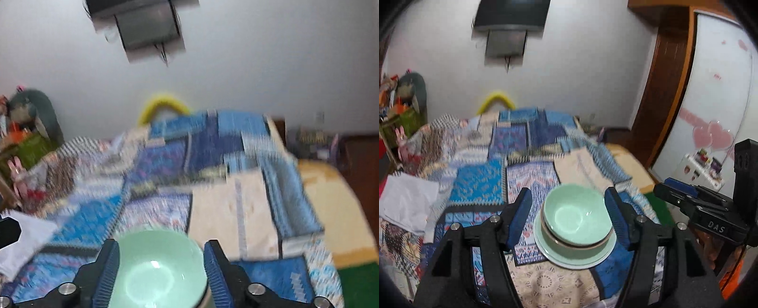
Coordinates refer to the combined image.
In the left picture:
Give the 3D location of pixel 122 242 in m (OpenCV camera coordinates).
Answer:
(-0.092, 0.121, 0.288)

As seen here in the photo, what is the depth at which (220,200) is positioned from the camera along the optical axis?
0.474 metres

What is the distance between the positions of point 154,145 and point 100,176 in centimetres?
25.6

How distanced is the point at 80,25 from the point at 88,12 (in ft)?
0.390

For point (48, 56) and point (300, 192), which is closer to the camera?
point (300, 192)

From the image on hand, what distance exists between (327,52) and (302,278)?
5.831ft

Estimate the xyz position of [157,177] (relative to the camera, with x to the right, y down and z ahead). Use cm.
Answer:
(-10.5, 7.7, 72.2)

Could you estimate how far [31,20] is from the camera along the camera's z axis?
1.300 metres

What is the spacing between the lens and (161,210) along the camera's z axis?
471 mm

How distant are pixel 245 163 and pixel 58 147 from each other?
169.4 cm

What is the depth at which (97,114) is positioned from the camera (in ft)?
5.607

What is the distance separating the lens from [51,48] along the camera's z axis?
143.5 cm

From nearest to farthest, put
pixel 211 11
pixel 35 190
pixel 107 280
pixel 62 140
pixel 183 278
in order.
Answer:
pixel 107 280 → pixel 183 278 → pixel 35 190 → pixel 211 11 → pixel 62 140

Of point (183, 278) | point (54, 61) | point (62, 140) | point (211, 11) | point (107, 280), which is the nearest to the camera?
point (107, 280)

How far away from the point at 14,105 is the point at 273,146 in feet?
6.319

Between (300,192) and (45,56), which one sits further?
(45,56)

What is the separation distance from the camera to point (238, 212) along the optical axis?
43.9cm

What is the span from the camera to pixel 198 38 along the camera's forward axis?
1.454 meters

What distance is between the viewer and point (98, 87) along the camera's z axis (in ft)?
5.292

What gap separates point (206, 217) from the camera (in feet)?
1.443

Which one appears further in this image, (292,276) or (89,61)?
(89,61)

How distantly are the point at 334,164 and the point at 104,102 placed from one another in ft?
5.705

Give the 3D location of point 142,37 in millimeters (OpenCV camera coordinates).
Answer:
(-288, -803, 1382)
